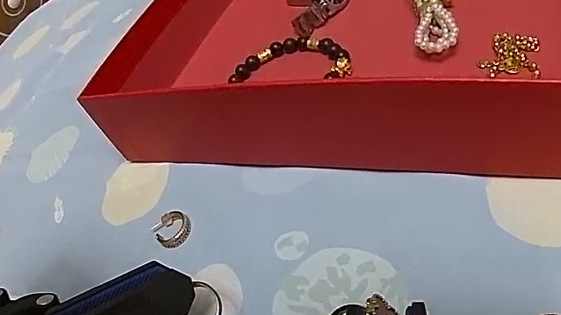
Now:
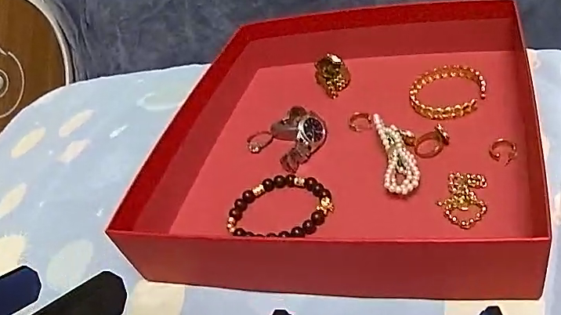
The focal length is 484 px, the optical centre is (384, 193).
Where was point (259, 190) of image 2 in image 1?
[266, 55]
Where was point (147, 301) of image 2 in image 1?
[126, 186]
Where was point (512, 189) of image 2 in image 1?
out of view
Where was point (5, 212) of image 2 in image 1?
out of view
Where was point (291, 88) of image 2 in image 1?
out of view
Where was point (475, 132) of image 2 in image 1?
out of view
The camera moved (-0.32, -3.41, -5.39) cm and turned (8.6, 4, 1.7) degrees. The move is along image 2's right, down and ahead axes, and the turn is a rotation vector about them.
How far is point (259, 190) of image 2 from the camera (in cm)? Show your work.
Match in image 1: (266, 55)
Lens distortion: too large to triangulate
Depth by eye ≈ 31.5 cm
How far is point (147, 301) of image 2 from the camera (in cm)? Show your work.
Match in image 1: (126, 186)
Lens distortion: too large to triangulate
Depth by eye ≈ 27.2 cm
